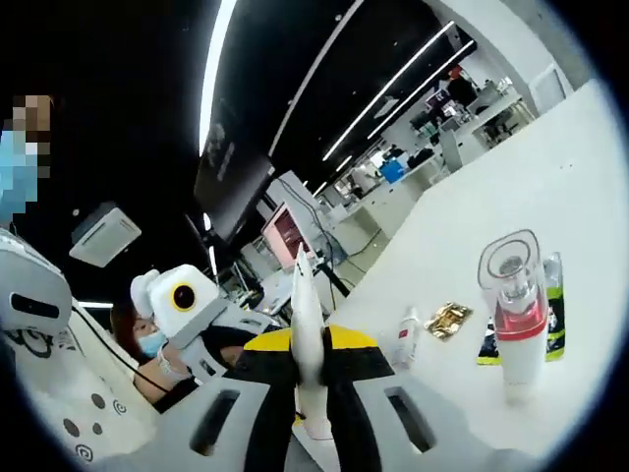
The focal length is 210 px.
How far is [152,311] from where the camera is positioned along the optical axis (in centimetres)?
14.9

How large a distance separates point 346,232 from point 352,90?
9.586 ft

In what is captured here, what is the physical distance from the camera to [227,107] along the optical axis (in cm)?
55.3

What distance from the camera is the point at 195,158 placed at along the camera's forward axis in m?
2.36

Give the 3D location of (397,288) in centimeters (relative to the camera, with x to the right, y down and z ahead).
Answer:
(20.4, 12.4, 45.3)

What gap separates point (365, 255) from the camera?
3.48m

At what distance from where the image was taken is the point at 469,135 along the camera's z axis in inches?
59.20

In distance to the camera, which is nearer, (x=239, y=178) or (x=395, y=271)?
(x=395, y=271)

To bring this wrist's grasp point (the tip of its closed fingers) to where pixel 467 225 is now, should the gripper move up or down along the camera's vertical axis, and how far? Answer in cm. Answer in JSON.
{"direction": "up", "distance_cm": 8.2}

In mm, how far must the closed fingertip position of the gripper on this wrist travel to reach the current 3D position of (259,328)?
78

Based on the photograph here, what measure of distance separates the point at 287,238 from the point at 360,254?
10.184ft

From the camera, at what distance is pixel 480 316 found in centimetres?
20.0

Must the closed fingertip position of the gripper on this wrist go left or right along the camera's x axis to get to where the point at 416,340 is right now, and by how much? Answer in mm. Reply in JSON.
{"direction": "right", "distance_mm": 147}

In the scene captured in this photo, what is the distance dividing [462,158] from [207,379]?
6.914 feet

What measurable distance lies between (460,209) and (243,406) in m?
0.67

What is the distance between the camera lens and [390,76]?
341.1cm

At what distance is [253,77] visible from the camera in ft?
6.37

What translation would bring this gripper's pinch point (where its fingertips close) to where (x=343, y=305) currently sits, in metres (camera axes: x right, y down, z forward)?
(0.085, 0.151, 0.468)

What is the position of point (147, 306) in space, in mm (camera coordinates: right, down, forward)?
(-157, 67, 145)

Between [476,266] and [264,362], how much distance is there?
1.244ft

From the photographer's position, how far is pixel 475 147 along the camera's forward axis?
151.7 cm

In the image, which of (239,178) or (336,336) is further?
(239,178)

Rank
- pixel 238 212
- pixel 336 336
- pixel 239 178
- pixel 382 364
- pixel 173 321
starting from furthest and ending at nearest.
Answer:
pixel 238 212 > pixel 239 178 > pixel 173 321 > pixel 336 336 > pixel 382 364

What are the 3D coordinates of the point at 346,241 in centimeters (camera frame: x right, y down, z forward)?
(64.6, 9.0, 380.8)

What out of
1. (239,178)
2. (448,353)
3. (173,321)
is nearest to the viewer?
(173,321)

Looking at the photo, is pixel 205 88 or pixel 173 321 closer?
pixel 173 321

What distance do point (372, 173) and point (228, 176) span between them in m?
4.69
